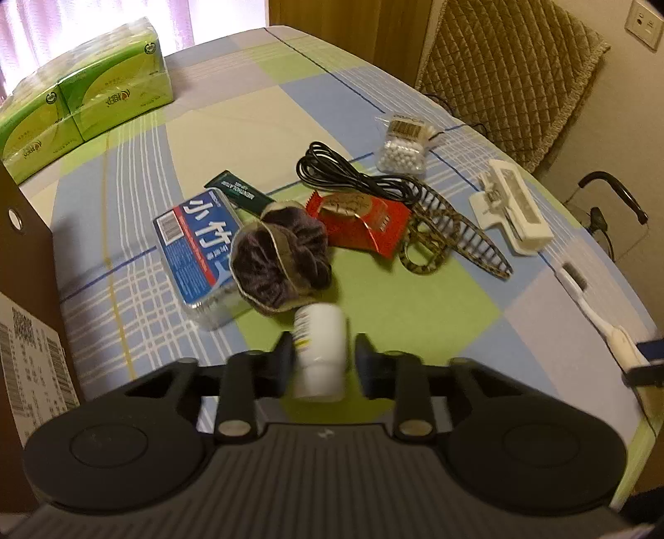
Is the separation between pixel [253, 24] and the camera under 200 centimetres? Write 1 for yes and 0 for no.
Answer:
1
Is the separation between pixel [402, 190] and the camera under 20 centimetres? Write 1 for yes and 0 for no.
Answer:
0
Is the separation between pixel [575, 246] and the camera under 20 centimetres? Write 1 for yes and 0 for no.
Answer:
0
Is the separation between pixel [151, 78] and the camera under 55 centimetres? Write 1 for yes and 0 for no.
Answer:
1
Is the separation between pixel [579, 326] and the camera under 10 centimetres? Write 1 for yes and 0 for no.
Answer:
0
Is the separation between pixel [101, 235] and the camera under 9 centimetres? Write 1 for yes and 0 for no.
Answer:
0
